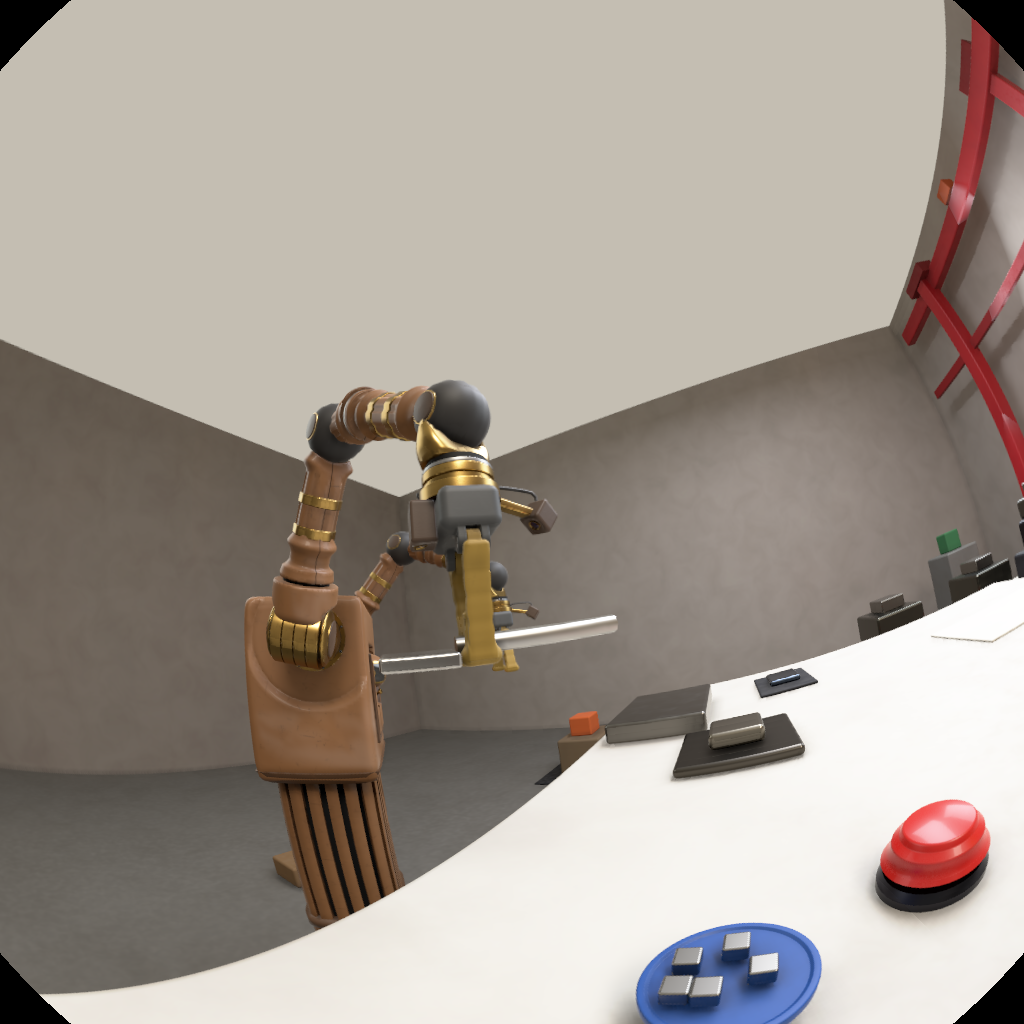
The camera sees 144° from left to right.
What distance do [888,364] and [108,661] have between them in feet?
31.23

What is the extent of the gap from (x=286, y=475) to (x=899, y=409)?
26.983 feet

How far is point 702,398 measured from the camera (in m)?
4.82

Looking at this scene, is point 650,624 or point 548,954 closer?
point 548,954

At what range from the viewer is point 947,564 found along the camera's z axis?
2.04 m

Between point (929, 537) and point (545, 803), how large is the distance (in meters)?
5.41

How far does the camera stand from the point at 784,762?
0.47m

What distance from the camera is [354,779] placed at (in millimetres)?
571

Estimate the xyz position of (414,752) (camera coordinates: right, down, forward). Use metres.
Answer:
(-1.162, 2.867, 4.183)

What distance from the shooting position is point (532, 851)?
41.0cm

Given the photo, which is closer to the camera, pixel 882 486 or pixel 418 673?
pixel 882 486

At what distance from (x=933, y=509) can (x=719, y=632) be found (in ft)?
10.52

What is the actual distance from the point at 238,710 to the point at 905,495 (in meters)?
8.06

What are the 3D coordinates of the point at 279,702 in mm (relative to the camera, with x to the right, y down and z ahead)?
(-408, 334, 580)

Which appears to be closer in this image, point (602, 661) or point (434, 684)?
point (602, 661)

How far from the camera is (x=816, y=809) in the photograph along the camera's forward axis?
30.1 centimetres

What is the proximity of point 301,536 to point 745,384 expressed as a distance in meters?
5.51

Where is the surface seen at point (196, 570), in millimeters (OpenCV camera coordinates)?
(-3464, 642, 3508)

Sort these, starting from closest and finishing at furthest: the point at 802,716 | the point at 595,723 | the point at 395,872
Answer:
the point at 395,872
the point at 802,716
the point at 595,723

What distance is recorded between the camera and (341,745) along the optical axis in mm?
585

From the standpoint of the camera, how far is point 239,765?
312.9cm

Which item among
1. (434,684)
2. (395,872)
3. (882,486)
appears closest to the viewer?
(395,872)

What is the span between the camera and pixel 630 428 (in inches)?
206.62
